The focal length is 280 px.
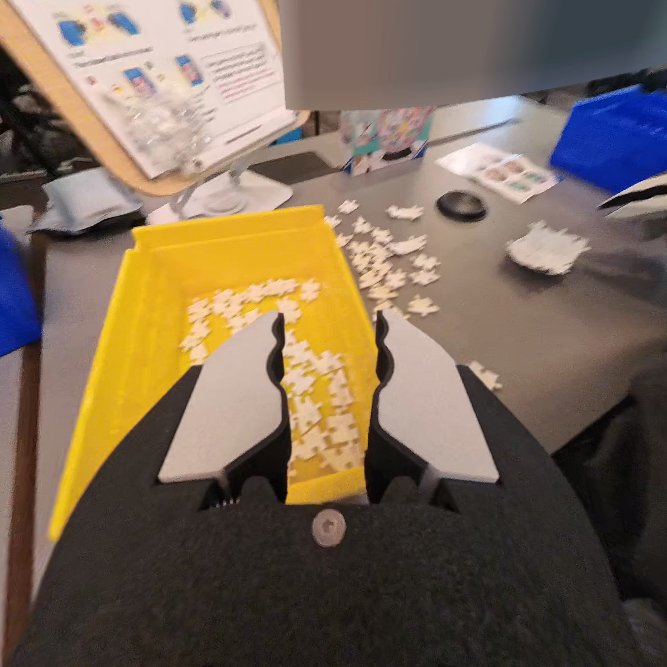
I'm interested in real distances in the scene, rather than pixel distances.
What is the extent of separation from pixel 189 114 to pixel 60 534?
0.41 metres

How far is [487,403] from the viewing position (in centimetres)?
7.8

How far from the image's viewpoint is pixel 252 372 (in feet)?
0.29

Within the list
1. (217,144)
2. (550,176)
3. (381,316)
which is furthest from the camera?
(550,176)

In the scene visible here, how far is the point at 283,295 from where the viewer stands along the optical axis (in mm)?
382

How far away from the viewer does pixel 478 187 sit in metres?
0.55

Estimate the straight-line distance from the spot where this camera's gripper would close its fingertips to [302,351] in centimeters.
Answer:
19.3

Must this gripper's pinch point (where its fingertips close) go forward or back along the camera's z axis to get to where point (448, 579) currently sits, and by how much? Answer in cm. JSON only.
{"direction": "back", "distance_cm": 10.0}

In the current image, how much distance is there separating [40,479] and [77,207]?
1.377 ft

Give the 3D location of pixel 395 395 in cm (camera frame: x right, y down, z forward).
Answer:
(1.8, 1.8, 8.0)

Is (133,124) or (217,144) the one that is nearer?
(133,124)

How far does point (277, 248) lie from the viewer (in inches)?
14.09

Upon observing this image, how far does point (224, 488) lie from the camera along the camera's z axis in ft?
0.20

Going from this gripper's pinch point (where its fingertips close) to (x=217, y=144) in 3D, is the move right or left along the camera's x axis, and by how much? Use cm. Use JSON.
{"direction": "left", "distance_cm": 14.2}

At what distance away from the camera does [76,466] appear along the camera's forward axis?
0.563 ft

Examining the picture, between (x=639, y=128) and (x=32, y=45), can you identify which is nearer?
(x=32, y=45)

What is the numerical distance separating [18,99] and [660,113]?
3.35 metres

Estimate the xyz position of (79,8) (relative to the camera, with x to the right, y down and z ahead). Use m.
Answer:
(-0.233, -0.298, 0.257)

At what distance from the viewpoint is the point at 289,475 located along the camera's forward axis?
257mm

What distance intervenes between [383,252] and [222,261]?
23.6 cm

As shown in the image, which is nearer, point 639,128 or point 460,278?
point 460,278

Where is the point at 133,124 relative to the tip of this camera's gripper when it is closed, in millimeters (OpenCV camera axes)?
(-203, -204, 143)

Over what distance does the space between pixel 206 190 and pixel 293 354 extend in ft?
1.32

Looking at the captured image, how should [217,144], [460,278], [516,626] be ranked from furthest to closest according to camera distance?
[460,278], [217,144], [516,626]

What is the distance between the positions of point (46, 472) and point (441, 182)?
28.01 inches

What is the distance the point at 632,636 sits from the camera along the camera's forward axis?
41mm

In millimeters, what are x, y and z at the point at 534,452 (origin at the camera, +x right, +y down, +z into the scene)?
(47, 28, 66)
